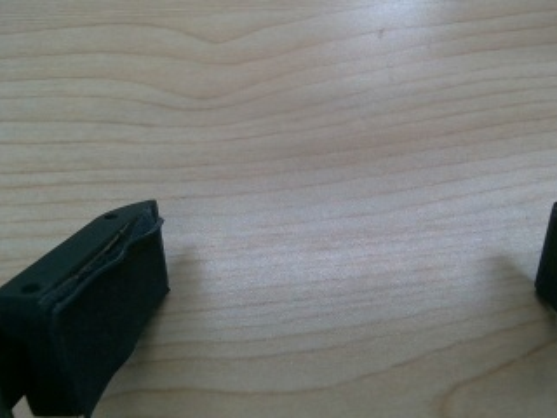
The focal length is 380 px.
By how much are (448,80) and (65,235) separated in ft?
0.429

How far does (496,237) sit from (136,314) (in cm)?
9.3

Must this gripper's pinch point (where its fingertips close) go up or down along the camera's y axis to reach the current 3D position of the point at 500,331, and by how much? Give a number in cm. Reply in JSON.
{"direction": "down", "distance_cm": 2.5}

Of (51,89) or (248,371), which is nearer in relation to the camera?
(248,371)

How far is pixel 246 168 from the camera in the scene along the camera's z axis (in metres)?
0.117

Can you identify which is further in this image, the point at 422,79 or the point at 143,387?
the point at 422,79

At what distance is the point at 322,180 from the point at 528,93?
7.8cm

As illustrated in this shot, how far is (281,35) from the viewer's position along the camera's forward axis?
14.0 cm

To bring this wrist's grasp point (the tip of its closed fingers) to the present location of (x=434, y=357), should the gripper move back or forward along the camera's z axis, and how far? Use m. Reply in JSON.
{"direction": "back", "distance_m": 0.022}

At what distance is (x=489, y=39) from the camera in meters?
0.132

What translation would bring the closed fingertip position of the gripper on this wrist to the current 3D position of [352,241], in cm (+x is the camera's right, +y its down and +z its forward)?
(0.1, 0.3, -0.7)

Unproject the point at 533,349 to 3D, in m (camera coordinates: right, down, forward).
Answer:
(0.063, 0.035, 0.088)

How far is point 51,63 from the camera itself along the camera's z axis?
0.467 feet

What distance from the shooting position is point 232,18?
0.146 metres

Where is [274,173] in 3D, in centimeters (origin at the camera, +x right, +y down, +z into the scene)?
(-0.1, -1.1, 11.5)

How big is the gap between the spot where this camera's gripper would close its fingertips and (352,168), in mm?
19

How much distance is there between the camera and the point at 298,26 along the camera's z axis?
0.141 m

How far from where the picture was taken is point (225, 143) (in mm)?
121

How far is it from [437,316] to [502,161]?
0.054m

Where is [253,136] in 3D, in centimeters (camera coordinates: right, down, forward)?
(-0.8, -2.3, 12.2)

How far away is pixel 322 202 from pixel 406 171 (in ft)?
0.091

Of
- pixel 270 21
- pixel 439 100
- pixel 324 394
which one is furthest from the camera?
pixel 270 21

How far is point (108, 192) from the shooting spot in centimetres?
11.7

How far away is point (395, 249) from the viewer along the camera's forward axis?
0.333 ft

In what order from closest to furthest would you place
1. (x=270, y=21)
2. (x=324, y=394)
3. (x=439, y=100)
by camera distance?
(x=324, y=394), (x=439, y=100), (x=270, y=21)

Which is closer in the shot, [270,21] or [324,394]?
[324,394]
